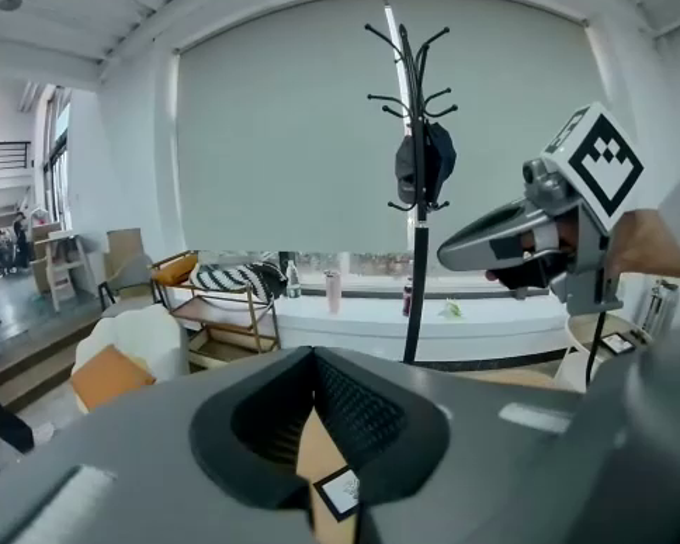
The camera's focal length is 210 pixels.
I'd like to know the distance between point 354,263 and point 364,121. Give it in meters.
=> 0.95
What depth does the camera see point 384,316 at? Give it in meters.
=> 1.29
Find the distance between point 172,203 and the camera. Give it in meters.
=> 1.35
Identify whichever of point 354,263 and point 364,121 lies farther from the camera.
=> point 354,263
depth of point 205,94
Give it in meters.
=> 1.09
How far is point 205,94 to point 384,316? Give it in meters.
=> 2.06
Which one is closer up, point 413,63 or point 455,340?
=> point 413,63
